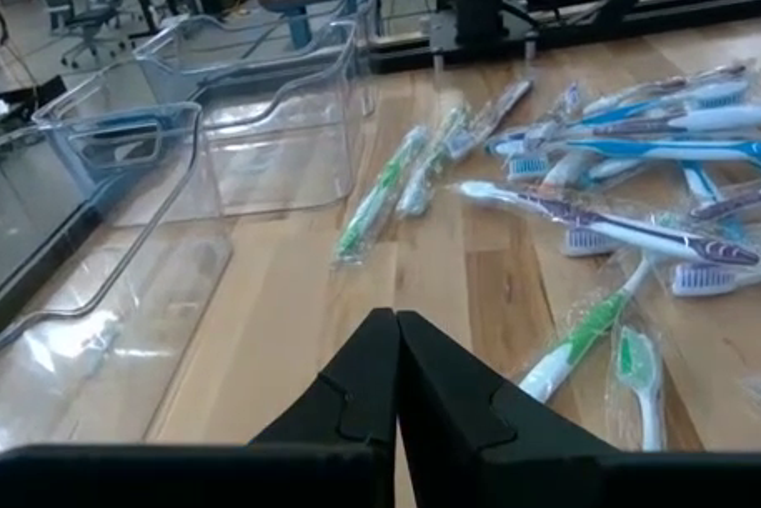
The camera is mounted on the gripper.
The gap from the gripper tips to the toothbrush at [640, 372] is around 18.1 cm.
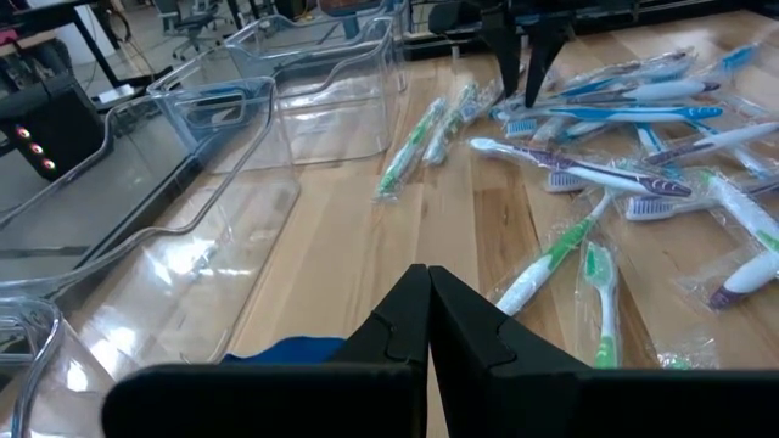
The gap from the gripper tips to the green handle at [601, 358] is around 14.6 cm.
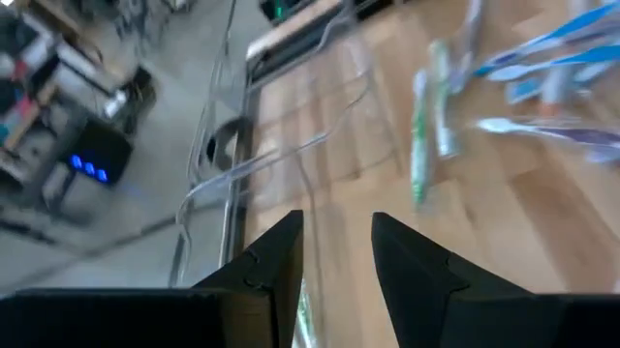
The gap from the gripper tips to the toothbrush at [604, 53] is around 33.1 cm.
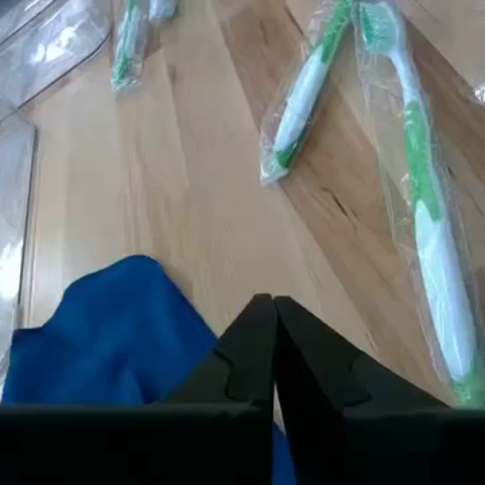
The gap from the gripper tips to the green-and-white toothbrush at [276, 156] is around 11.2 cm.
